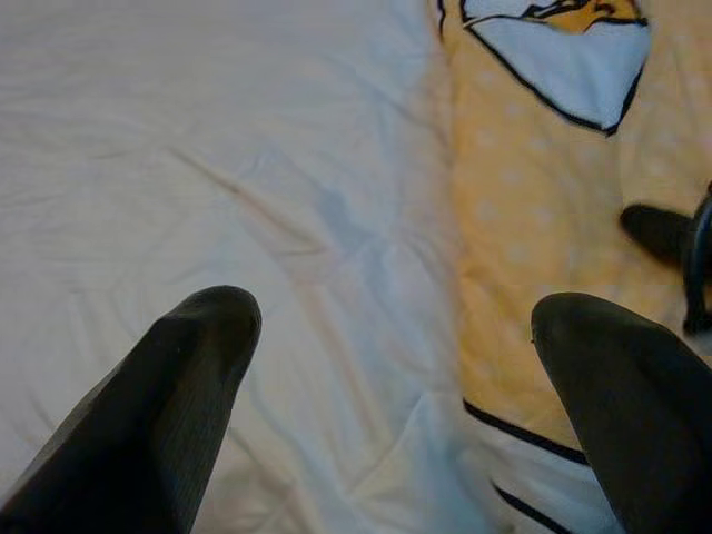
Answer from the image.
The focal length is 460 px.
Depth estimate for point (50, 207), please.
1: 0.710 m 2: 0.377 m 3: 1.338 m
2
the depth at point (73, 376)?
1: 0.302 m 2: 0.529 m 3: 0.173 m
1
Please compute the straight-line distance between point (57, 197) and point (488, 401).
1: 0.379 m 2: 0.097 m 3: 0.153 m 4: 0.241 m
1
